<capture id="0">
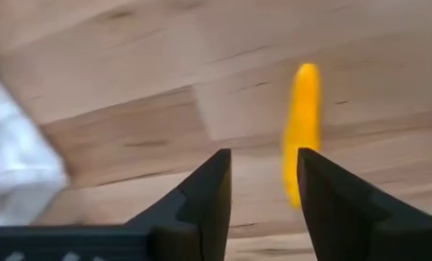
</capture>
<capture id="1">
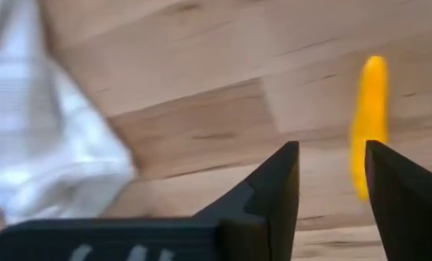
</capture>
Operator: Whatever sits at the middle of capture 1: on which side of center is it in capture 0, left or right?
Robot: left
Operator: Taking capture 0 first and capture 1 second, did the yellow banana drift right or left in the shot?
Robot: right
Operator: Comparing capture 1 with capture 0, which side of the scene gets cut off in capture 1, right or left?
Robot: right
